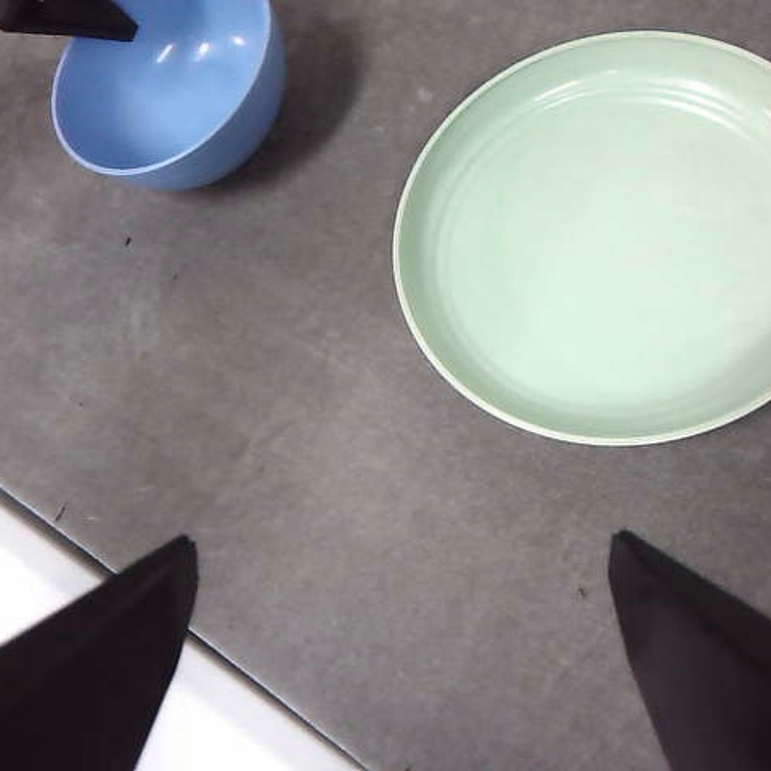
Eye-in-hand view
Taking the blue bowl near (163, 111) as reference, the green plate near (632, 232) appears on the right side in the photo.
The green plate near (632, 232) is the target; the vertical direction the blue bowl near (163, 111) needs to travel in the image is down.
